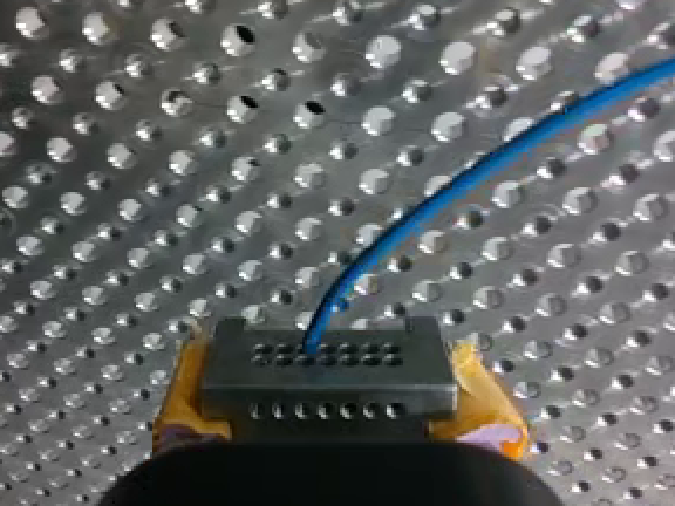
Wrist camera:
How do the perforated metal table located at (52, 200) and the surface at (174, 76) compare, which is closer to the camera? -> the surface at (174, 76)
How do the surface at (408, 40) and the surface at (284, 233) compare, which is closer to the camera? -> the surface at (408, 40)
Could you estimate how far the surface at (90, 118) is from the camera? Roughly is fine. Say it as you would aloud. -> twenty-two centimetres
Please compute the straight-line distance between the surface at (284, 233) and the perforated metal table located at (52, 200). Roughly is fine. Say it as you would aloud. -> eight centimetres
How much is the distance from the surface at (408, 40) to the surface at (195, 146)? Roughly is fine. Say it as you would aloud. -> seven centimetres
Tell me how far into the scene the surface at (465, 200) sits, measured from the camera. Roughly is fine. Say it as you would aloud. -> twenty-two centimetres
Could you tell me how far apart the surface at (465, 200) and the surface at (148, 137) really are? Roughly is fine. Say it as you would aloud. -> ten centimetres
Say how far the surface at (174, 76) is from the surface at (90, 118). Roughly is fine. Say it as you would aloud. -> three centimetres
